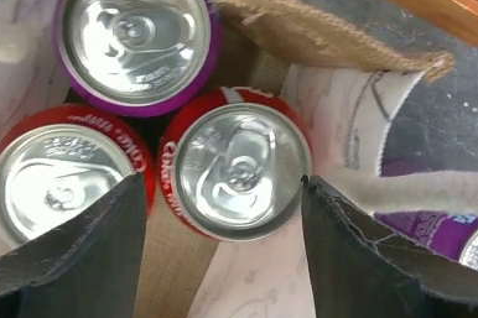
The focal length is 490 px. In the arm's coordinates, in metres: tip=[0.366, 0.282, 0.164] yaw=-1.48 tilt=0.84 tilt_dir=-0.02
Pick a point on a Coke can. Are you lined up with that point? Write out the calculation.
Coke can: at (235, 157)
Where the gripper would land if lowered vertically: (213, 177)
Offset right in the picture ~ 0.009 m
Offset up in the picture ~ 0.007 m
Picture right, in the arm's axes = (cos(yaw), sin(yaw)) = (cos(-1.48), sin(-1.48)) = (0.091, -0.996)
Picture up, in the arm's axes = (-sin(yaw), cos(yaw)) = (0.996, 0.091)
Move = offset right * picture right + offset up * picture up = 0.009 * (0.091, -0.996) + 0.007 * (0.996, 0.091) = (0.008, -0.008) m
New position = tip + move = (0.366, 0.282) + (0.008, -0.008) = (0.374, 0.274) m
Length of the move = sqrt(0.008**2 + (-0.008)**2) = 0.011 m
Lined up (within 0.02 m)? 0.011 < 0.02, so yes
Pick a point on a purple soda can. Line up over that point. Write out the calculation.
Purple soda can: at (136, 27)
Where the gripper would land if lowered vertically: (213, 177)
Offset right in the picture ~ -0.027 m
Offset up in the picture ~ 0.055 m
Picture right, in the arm's axes = (cos(yaw), sin(yaw)) = (cos(-1.48), sin(-1.48)) = (0.091, -0.996)
Picture up, in the arm's axes = (-sin(yaw), cos(yaw)) = (0.996, 0.091)
Move = offset right * picture right + offset up * picture up = -0.027 * (0.091, -0.996) + 0.055 * (0.996, 0.091) = (0.052, 0.032) m
New position = tip + move = (0.366, 0.282) + (0.052, 0.032) = (0.418, 0.314) m
Length of the move = sqrt(0.052**2 + 0.032**2) = 0.061 m
Already lined up (within 0.02 m)? 0.061 >= 0.02, so no
